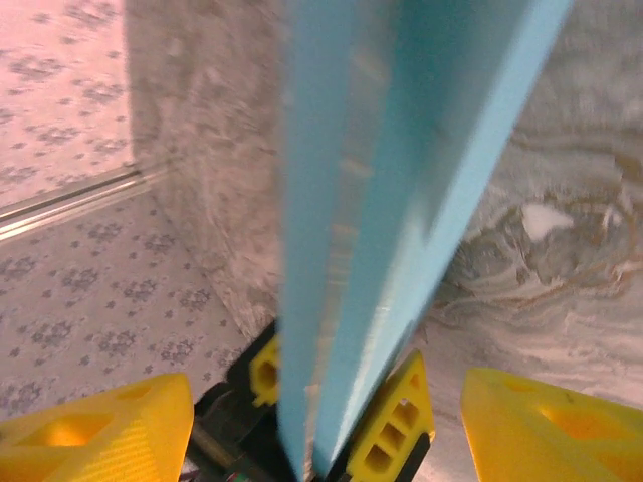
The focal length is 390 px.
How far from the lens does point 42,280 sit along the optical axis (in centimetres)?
58.5

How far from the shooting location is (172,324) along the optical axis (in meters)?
0.625

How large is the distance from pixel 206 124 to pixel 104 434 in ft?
1.223

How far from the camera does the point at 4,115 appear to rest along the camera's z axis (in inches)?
17.80

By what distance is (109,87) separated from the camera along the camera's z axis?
19.91 inches

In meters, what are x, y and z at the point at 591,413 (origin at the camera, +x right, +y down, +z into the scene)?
(0.048, 0.031, 0.070)

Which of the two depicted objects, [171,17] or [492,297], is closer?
[492,297]

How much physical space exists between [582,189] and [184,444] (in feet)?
0.560

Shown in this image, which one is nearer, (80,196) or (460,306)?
(460,306)

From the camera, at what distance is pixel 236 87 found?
1.063 feet

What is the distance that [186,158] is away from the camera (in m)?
0.478

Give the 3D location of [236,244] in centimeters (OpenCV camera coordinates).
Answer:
(-10.5, 0.4, 47.9)

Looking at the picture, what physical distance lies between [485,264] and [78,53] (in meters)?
0.486

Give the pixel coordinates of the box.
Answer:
(372, 201)

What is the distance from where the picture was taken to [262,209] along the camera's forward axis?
385 millimetres

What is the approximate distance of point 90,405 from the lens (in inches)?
2.93

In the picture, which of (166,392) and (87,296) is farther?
(87,296)

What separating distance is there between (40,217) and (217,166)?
0.381 meters
